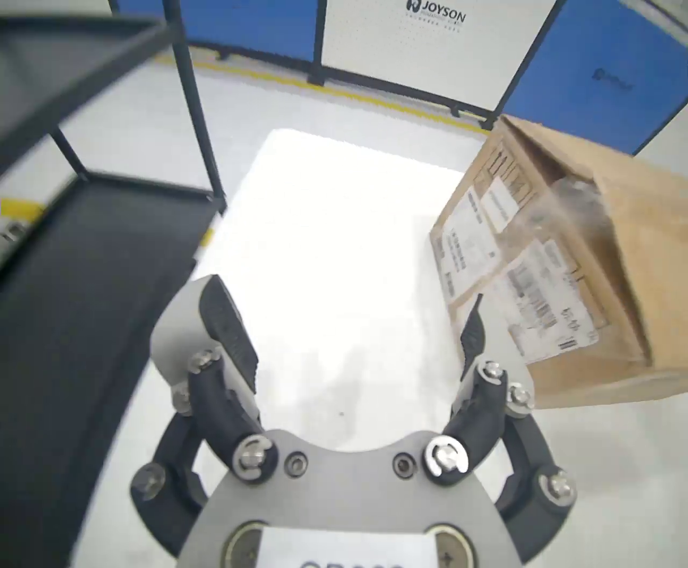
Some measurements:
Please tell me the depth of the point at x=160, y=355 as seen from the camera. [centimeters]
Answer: About 8cm from the camera.
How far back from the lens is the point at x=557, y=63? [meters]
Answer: The point at x=557, y=63 sits about 1.73m away.
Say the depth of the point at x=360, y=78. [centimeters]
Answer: 200cm, roughly.
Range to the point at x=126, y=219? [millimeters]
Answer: The depth is 561mm.
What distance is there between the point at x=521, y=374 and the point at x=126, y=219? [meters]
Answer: Close to 0.76m.
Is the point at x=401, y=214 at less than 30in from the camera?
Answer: yes
